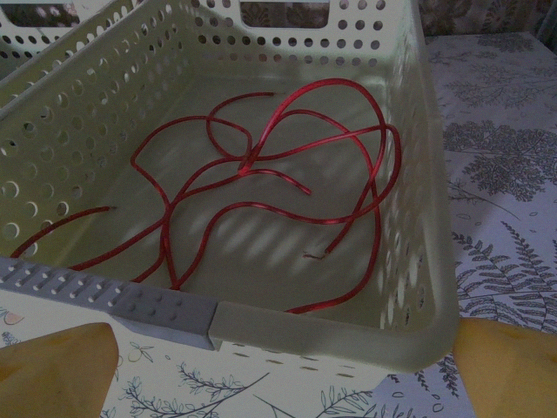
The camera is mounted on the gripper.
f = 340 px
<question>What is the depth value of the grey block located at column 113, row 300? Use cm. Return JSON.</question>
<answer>{"value_cm": 10.0}</answer>
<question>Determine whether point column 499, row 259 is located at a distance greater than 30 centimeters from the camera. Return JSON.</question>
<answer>{"value": false}</answer>
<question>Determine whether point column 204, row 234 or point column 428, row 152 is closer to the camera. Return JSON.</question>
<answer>{"value": "point column 428, row 152"}</answer>
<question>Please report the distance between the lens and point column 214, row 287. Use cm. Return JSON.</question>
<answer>{"value_cm": 18.8}</answer>
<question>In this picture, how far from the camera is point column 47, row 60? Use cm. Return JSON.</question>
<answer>{"value_cm": 21.4}</answer>
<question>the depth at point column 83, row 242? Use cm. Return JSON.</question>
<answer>{"value_cm": 21.1}</answer>
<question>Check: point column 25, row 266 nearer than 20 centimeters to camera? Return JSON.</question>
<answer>{"value": true}</answer>
